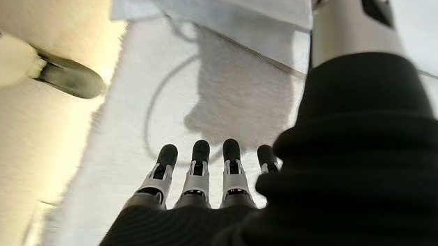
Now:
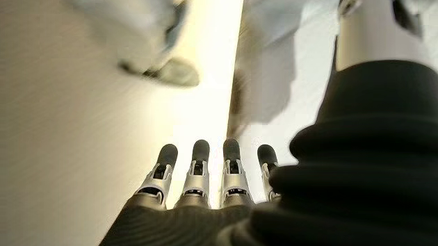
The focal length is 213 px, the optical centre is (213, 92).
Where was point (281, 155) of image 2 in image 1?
[69, 237]
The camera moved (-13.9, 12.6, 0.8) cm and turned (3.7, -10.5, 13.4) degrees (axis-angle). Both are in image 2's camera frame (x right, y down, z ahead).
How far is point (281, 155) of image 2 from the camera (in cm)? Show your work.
Same point in image 1: (69, 237)
Lens distortion: small
Without the rotation = (69, 237) rotated by (-3.7, 10.5, -13.4) degrees = (150, 269)
Shift in x = 150 − 281 = -131 px
Pixels from centre = 150 − 213 = -63 px
Depth = (focal length × move right − pixels from centre × move ahead) / shift = (213 × (-13.9) − (-63) × 0.8) / (-131) = (-2960.7 − (-50.4)) / (-131) = -2910.3 / (-131) = 22.2 cm
